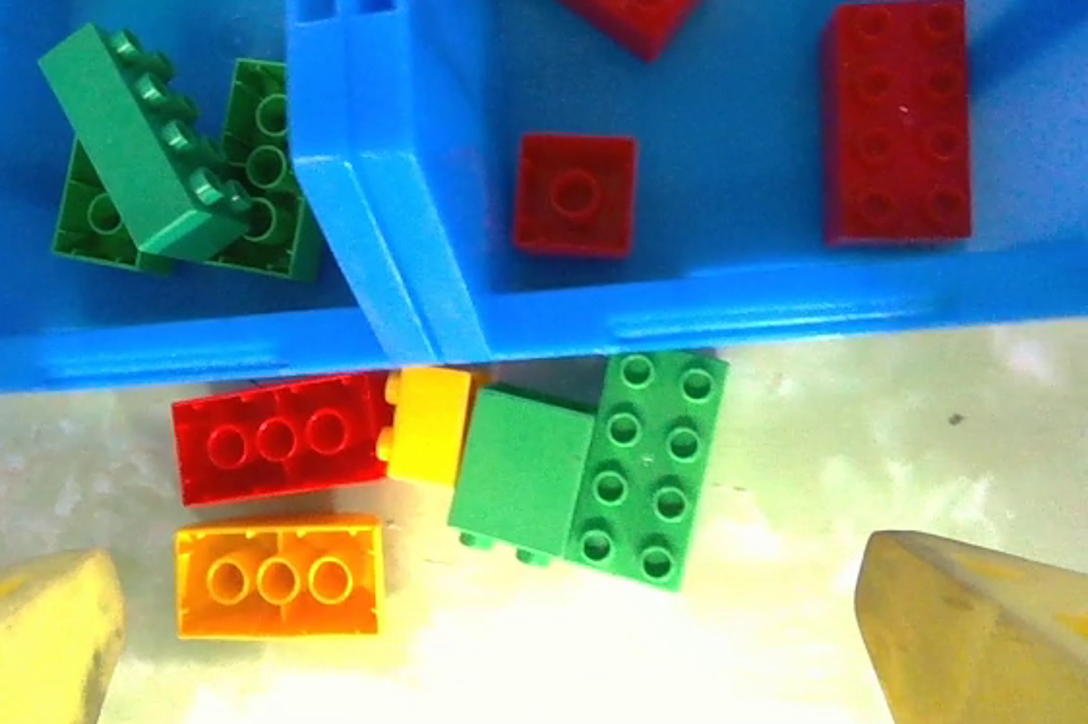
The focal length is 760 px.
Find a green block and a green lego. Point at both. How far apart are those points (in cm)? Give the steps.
Green block: pixel (637, 500), depth ~ 20.3 cm
Green lego: pixel (161, 171), depth ~ 19.5 cm
Difference across the image ~ 15.3 cm
Depth difference = 20.3 - 19.5 = 0.8 cm
Total distance = sqrt(difference across the image**2 + depth difference**2) = sqrt(15.3**2 + 0.8**2) = 15.3 cm
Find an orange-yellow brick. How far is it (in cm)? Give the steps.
Position in the image: (295, 577)
Edges: (277, 521), (281, 637)
Size in the image = sqrt((281 - 277)**2 + (637 - 521)**2) = 116 px
Real size ~ 3.4 cm
Depth = focal length * real size / size in the image = 760 * 3.4 / 116 = 22.3 cm
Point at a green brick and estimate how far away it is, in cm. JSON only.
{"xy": [91, 233], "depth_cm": 24.4}
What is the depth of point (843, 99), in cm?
20.0
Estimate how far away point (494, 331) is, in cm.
17.7
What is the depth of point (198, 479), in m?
0.23
